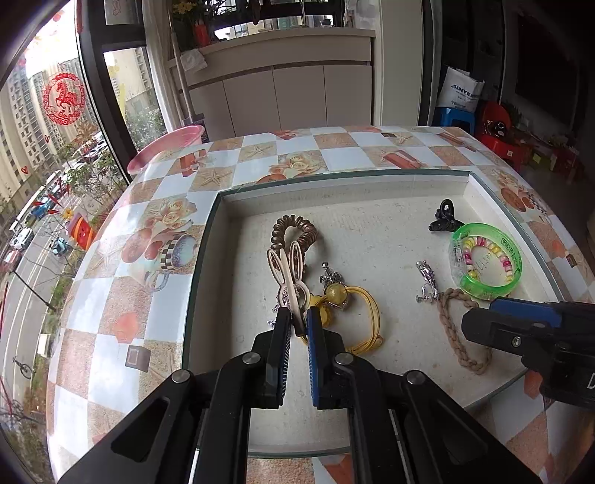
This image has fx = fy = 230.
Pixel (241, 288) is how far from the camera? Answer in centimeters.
17.5
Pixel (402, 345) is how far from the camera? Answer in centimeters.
13.2
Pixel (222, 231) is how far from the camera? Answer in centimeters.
20.0
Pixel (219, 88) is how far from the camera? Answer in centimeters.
100.2
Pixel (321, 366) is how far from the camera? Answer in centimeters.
7.6
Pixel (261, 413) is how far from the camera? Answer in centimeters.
11.5
